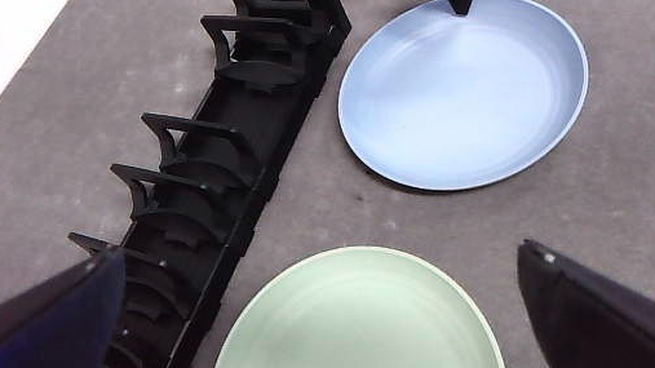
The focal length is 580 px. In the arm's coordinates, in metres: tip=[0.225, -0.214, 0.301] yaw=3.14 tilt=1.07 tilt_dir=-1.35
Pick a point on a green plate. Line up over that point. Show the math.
Green plate: at (358, 357)
Going straight down, the gripper lands: below the image
Gap right in the image: about -0.088 m
Gap up in the image: about 0.074 m
Image right, in the arm's axes = (cos(yaw), sin(yaw)) = (cos(3.14), sin(3.14)) = (-1.000, 0.002)
Image up, in the arm's axes = (-sin(yaw), cos(yaw)) = (-0.002, -1.000)
Move = gap right * image right + gap up * image up = -0.088 * (-1.000, 0.002) + 0.074 * (-0.002, -1.000) = (0.088, -0.074) m
Goal = tip + move = (0.225, -0.214) + (0.088, -0.074) = (0.313, -0.288) m
Length of the move = sqrt(0.088^2 + (-0.074)^2) = 0.115 m
Lined up already (within 0.02 m)? 0.115 >= 0.02, so no
